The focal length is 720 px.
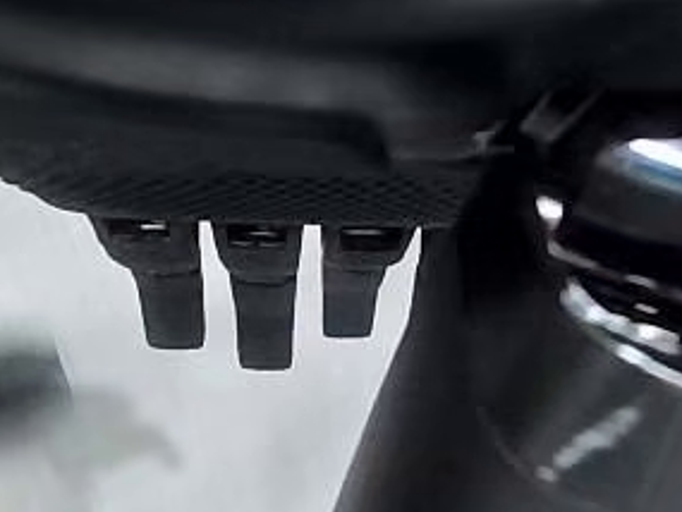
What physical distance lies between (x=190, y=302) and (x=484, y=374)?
10.0cm

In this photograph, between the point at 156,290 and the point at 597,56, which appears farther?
the point at 156,290

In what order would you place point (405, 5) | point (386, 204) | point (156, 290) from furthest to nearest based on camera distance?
point (156, 290)
point (386, 204)
point (405, 5)

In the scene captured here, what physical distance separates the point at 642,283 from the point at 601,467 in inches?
0.62

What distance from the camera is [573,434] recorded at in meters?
0.059

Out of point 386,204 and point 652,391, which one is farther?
point 386,204

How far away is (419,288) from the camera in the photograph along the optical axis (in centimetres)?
7.4

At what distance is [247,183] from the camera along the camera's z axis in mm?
78

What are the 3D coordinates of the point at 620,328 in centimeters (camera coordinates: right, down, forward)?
(2.2, 0.6, 5.8)

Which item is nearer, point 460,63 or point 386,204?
point 460,63

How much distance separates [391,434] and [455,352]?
0.045 feet

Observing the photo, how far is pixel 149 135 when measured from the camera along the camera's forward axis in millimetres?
67

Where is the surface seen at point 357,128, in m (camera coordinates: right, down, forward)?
(0.001, -0.011, 0.064)

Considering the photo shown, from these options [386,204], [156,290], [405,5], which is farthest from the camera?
[156,290]

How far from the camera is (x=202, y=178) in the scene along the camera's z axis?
0.077 m

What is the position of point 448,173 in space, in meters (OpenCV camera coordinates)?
(0.010, -0.008, 0.072)

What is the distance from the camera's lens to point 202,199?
0.275 ft

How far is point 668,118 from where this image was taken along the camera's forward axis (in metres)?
0.059

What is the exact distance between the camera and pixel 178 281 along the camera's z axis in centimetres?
14.3

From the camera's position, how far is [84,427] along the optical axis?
1.927 feet

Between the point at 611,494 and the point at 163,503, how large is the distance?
0.596 metres

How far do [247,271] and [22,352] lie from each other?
51.6 centimetres
